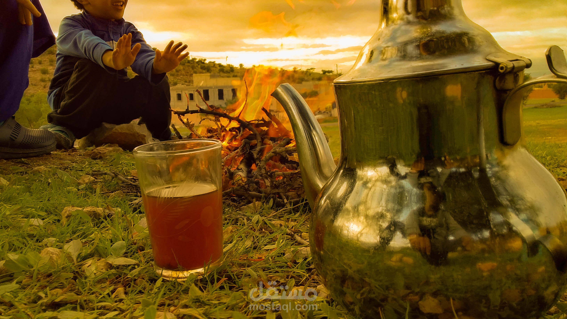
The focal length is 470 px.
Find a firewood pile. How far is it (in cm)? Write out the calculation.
Location: (251, 154)
Endpoints: (188, 97), (302, 200)
Apparent size = sqrt((302 - 188)**2 + (200 - 97)**2) = 154 px
True size ~ 40.9 cm
Distance from the camera = focal length * true size / apparent size = 470 * 40.9 / 154 = 124.8 cm
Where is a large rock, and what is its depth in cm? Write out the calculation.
Location: (119, 135)
Endpoints: (81, 138), (151, 134)
Apparent size = sqrt((151 - 81)**2 + (138 - 134)**2) = 70 px
True size ~ 30.2 cm
Distance from the camera = focal length * true size / apparent size = 470 * 30.2 / 70 = 202.8 cm
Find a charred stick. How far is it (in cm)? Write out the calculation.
Location: (229, 118)
Endpoints: (173, 111), (261, 138)
Apparent size = sqrt((261 - 173)**2 + (138 - 111)**2) = 92 px
True size ~ 25.6 cm
Distance from the camera = focal length * true size / apparent size = 470 * 25.6 / 92 = 130.8 cm
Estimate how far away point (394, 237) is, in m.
0.62
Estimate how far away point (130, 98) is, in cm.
207.8
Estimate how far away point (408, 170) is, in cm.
63.5
